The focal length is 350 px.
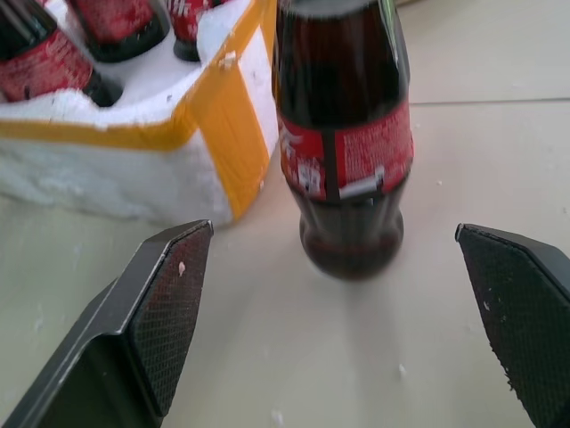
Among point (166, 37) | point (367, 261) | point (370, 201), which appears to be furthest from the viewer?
point (166, 37)

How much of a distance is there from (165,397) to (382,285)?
0.15 metres

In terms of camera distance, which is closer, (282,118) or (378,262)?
(282,118)

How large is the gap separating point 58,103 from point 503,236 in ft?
0.66

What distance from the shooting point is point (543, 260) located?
2.76 inches

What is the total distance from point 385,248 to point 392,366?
60 mm

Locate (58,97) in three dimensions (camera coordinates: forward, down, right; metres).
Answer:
(0.181, -0.060, -0.115)

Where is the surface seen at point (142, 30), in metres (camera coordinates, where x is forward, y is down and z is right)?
(0.260, -0.137, -0.103)

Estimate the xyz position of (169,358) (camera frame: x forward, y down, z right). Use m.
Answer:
(0.070, 0.029, -0.022)

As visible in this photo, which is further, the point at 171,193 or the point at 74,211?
the point at 74,211

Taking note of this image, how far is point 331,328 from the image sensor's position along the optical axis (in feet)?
0.63

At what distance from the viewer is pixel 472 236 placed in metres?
0.10

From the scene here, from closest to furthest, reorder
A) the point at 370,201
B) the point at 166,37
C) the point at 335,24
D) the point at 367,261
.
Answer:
the point at 335,24 → the point at 370,201 → the point at 367,261 → the point at 166,37

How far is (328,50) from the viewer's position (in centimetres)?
10.2

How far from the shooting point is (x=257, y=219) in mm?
238

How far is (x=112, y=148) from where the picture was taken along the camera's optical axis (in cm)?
17.1

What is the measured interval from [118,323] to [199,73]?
13.9 cm

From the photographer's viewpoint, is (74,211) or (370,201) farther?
(74,211)

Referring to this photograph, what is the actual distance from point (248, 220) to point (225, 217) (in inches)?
0.79

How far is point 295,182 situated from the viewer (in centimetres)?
13.8

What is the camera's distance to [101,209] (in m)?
0.26

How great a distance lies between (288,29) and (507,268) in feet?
0.27

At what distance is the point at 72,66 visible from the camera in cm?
21.4
